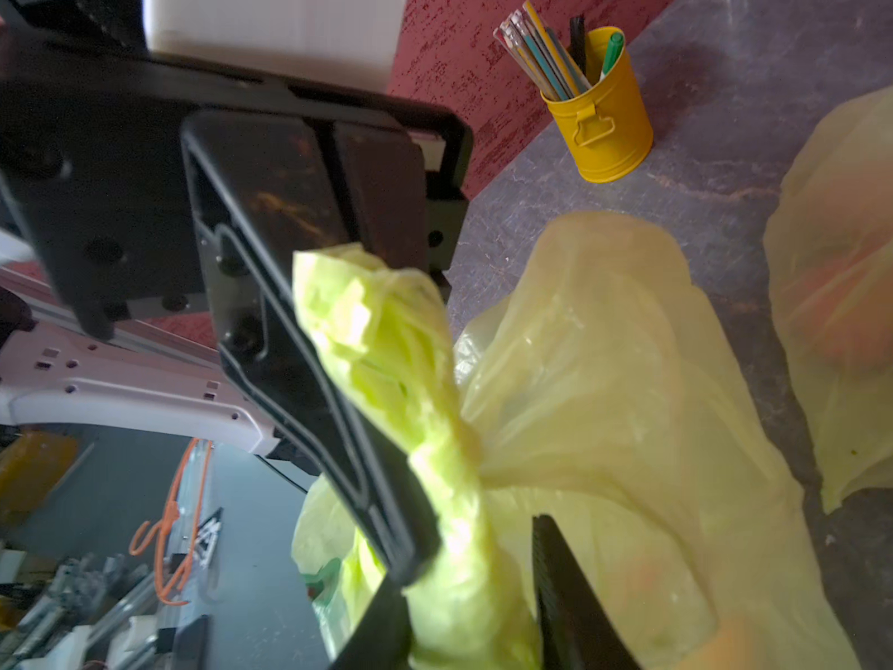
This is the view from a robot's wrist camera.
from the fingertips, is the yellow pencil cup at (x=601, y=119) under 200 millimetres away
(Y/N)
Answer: N.
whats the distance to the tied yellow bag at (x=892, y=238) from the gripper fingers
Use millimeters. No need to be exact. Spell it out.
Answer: Two hundred forty-six millimetres.
